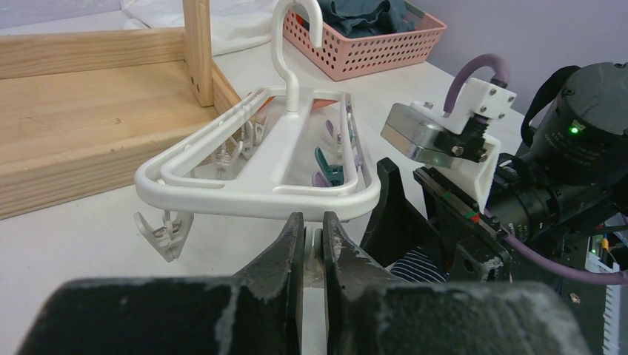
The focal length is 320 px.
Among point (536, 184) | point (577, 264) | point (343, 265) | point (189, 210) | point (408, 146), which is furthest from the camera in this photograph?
point (577, 264)

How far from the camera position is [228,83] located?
1.337ft

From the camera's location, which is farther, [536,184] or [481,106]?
[536,184]

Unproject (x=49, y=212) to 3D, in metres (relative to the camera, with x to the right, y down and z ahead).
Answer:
(-0.260, 0.033, 0.305)

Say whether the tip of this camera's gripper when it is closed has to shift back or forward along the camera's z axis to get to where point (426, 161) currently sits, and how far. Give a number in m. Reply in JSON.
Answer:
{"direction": "forward", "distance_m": 0.028}

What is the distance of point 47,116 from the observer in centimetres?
37.6

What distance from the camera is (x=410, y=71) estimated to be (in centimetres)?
66.2

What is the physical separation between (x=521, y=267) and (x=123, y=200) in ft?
1.504

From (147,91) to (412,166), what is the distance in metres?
0.389

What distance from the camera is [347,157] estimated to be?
0.203m

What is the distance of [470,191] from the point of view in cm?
19.2

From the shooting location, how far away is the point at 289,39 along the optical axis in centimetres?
63.2

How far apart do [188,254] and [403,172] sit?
0.293m

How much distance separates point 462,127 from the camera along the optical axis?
164 mm

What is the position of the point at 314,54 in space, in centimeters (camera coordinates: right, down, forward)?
(-0.8, -22.6, 58.1)

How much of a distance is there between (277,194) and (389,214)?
0.134m

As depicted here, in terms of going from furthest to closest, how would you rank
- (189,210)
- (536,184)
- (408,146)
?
(536,184) → (408,146) → (189,210)

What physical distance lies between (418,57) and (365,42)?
19.1cm

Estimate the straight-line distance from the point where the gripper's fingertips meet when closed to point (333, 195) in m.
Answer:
0.016

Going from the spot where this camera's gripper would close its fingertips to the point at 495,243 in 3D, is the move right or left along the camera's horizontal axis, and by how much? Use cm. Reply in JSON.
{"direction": "right", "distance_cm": 9.7}

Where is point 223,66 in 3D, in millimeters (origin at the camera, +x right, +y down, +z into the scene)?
(-160, -187, 532)

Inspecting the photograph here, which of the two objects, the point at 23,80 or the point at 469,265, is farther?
the point at 23,80

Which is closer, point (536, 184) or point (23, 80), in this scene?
point (536, 184)

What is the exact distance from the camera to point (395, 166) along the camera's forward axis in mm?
249

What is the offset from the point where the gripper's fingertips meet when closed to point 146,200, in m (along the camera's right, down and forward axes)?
(-0.080, -0.008, 0.001)

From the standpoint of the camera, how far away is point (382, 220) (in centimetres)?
26.4

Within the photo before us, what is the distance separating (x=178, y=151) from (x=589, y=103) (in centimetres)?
23.5
